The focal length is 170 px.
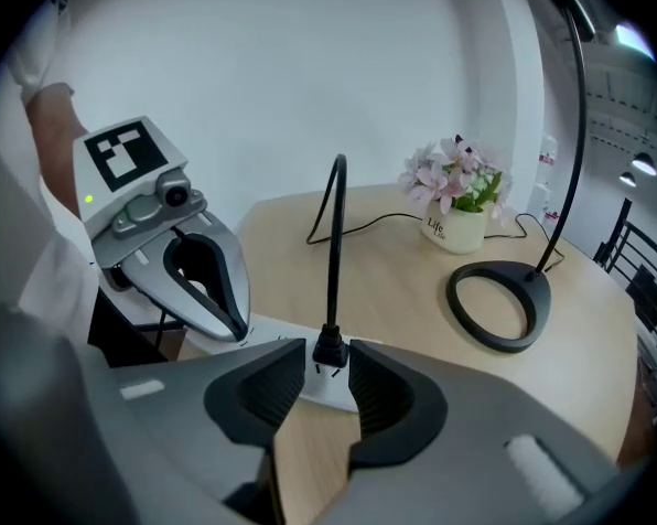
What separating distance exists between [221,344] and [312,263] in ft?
0.600

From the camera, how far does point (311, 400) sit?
0.395 feet

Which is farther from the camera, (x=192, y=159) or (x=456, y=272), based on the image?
(x=192, y=159)

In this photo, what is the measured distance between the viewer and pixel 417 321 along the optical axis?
0.175 m

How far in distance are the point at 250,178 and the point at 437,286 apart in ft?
2.381

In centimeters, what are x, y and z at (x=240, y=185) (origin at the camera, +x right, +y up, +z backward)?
(-36.8, 32.1, -61.3)

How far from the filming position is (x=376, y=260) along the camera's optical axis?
0.272 m

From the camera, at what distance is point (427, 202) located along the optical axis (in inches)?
8.24

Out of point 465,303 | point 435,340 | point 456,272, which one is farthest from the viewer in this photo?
point 456,272

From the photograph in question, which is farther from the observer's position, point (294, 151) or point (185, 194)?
point (294, 151)

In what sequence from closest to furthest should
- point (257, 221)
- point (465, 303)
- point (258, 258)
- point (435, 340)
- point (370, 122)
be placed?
point (435, 340) < point (465, 303) < point (258, 258) < point (257, 221) < point (370, 122)

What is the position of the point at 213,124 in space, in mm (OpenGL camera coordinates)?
(-437, 524, -440)

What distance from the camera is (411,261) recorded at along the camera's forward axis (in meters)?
0.260

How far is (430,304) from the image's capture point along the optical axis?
0.190 meters

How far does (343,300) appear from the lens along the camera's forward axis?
0.695ft

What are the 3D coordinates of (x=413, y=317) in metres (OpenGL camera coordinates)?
(0.101, -0.065, -0.180)

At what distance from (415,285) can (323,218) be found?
0.291 meters

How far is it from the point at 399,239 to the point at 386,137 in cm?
59.5

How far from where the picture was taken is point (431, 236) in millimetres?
296

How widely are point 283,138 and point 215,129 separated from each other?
0.273m

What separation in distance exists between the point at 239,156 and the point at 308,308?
668mm

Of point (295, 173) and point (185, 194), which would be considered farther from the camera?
point (295, 173)

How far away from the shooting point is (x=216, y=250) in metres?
0.122
